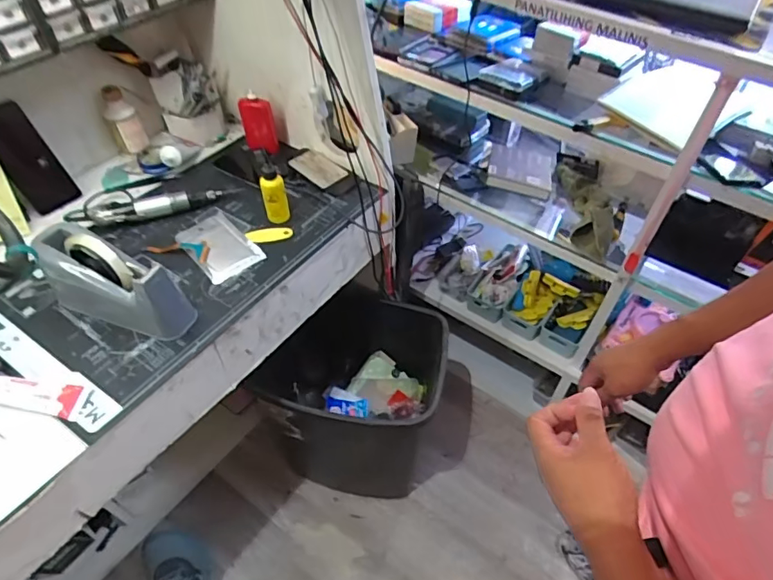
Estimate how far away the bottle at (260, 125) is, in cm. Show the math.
Edges: (252, 95), (266, 152)
Real size ≈ 10.7 cm
Size in the image = √((266 - 252)² + (152 - 95)²) = 59 px
Focal length ≈ 500 px
Depth = focal length × real size / size in the image = 500 × 10.7 / 59 = 90.7 cm
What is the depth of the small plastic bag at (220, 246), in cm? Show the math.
Edges: (196, 223), (241, 273)
Real size ≈ 10.6 cm
Size in the image = √((241 - 196)² + (273 - 223)²) = 67 px
Depth = focal length × real size / size in the image = 500 × 10.6 / 67 = 79.1 cm
